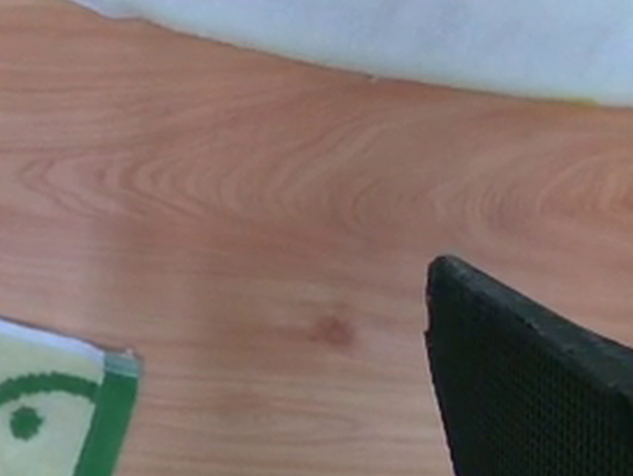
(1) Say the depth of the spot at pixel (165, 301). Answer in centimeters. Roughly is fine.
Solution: 34
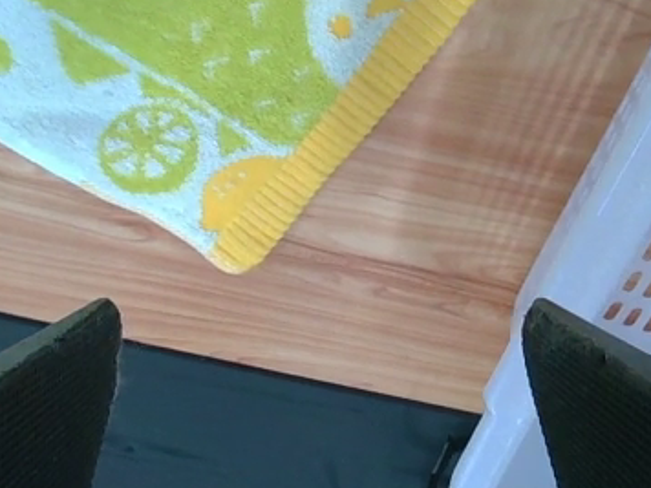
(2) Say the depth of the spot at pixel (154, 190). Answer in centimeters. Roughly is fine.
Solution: 28
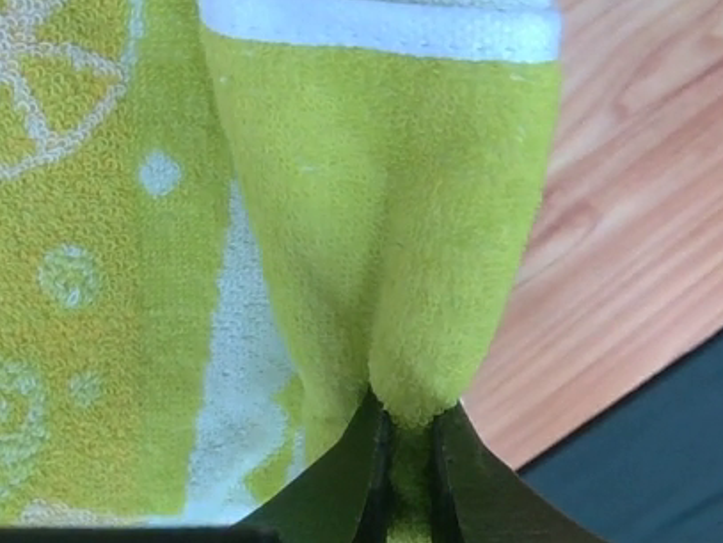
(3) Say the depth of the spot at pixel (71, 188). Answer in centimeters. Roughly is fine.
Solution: 13
